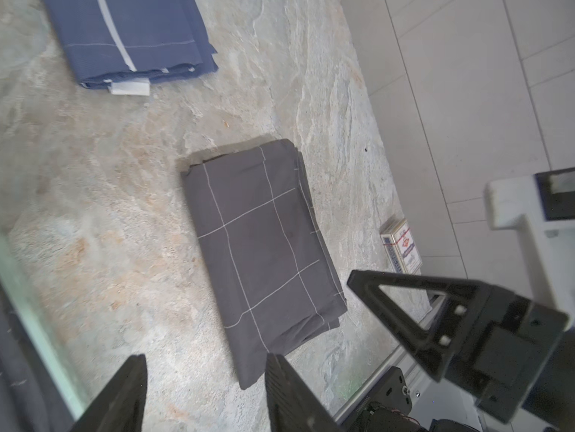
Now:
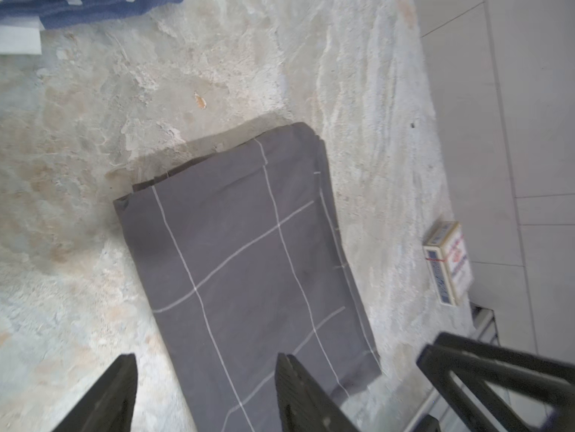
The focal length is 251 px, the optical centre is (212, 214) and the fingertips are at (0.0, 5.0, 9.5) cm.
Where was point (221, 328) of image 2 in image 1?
[238, 256]
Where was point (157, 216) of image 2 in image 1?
[205, 181]
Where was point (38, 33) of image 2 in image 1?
[148, 85]
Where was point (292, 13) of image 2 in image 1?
[279, 77]
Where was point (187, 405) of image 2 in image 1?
[216, 307]
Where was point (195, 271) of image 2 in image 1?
[224, 216]
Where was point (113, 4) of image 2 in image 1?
[183, 72]
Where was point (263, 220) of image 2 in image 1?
[263, 195]
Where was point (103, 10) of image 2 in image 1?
[178, 75]
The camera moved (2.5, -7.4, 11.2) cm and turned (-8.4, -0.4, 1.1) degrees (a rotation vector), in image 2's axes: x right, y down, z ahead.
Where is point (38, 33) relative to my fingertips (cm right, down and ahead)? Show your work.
In image 1: (148, 85)
Lens distortion: small
With the camera's turn undone = (148, 85) rotated by (8.4, 0.4, -1.1) degrees = (141, 36)
Disparity in x = 141 - 38 = 103 px
Pixels from centre = 141 - 212 = -71 px
Depth = (focal length · move right - pixels from centre · move ahead) / disparity = (251 · 2.5 - (-71) · 11.2) / 103 = (627.5 - (-795.2)) / 103 = 1422.7 / 103 = 13.8 cm
Right of the camera ≈ -9.6 cm
Down from the camera ≈ -9.4 cm
From the fingertips = (right, down, depth) - fingertips = (-9.6, -9.4, 13.8) - (0.0, 5.0, 9.5) = (-9.6, -14.4, 4.3) cm
Between the fingers? no
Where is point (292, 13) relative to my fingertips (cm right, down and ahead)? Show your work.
In image 1: (279, 77)
Lens distortion: small, but non-square pixels can throw off triangulation
Depth by eye ≈ 22.4 cm
Right of the camera ≈ 7.2 cm
Down from the camera ≈ -16.8 cm
From the fingertips = (right, down, depth) - fingertips = (7.2, -16.8, 22.4) - (0.0, 5.0, 9.5) = (7.2, -21.8, 12.9) cm
Between the fingers? no
